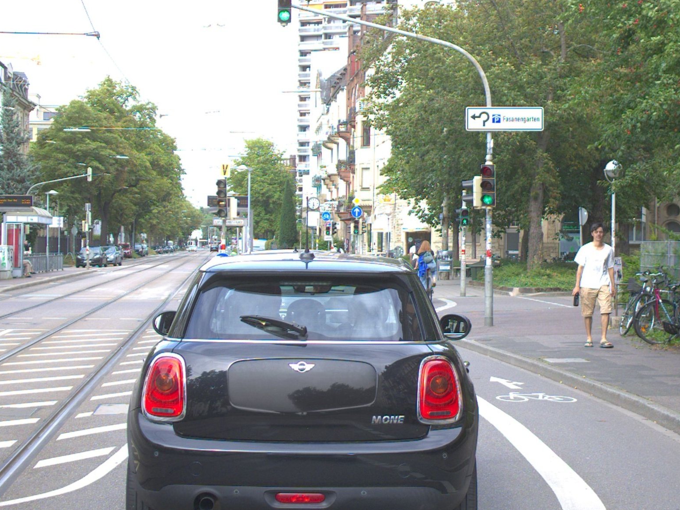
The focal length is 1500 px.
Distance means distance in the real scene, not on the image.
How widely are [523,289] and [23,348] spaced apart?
88.2ft

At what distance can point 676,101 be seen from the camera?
1528cm

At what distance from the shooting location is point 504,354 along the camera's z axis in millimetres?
21263

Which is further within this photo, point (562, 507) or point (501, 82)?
point (501, 82)

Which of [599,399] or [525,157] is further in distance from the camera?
[525,157]

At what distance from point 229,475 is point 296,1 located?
74.3 feet

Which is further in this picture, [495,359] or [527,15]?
[527,15]

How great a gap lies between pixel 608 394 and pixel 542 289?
31975 millimetres

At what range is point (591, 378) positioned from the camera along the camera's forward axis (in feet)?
54.3

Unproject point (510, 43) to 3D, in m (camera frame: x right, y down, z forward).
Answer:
(5.73, -7.03, 50.21)

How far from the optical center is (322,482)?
6.69 m

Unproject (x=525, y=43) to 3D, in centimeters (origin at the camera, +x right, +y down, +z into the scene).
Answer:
(617, -700, 4972)

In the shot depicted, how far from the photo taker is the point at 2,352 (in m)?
21.2

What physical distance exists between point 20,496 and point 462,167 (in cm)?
4384

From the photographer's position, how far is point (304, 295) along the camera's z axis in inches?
280

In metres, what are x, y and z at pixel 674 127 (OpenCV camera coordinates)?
(3.65, -1.38, 16.30)

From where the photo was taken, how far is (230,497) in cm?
651

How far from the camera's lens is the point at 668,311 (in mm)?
21267

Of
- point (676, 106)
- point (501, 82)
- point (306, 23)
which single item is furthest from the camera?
point (501, 82)

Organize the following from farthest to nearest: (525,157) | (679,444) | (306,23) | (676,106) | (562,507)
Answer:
1. (525,157)
2. (306,23)
3. (676,106)
4. (679,444)
5. (562,507)

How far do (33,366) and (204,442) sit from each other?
41.4 ft

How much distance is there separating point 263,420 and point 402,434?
0.63m

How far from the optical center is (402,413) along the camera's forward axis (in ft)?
22.0
